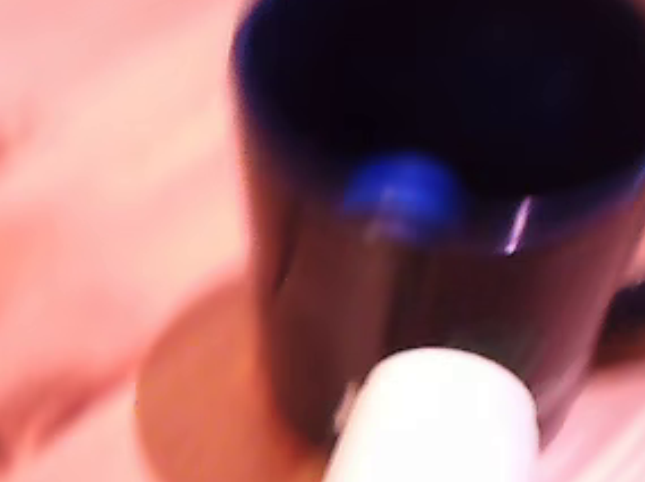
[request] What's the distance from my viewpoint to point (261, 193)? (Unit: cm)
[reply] 18.2 cm
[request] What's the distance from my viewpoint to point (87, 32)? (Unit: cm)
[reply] 33.4 cm
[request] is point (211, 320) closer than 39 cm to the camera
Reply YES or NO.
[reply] YES
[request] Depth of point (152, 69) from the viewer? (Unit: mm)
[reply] 325 mm
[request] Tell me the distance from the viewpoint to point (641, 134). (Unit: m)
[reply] 0.194 m
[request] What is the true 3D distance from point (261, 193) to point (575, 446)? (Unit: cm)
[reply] 11.2 cm
